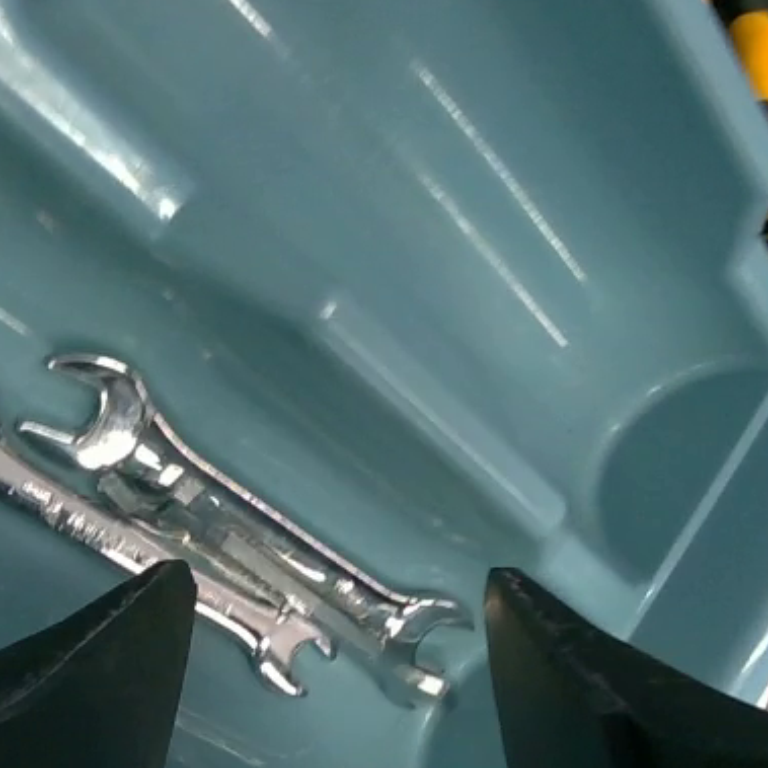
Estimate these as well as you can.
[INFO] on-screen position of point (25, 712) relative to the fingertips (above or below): below
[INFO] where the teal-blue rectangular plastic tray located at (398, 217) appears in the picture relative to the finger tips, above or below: above
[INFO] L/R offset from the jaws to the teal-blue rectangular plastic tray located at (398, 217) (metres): right by 0.014
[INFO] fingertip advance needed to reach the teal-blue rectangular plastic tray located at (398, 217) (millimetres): 135
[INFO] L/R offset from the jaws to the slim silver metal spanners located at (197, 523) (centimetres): left by 4.4
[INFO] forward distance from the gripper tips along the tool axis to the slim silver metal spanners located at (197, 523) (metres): 0.056
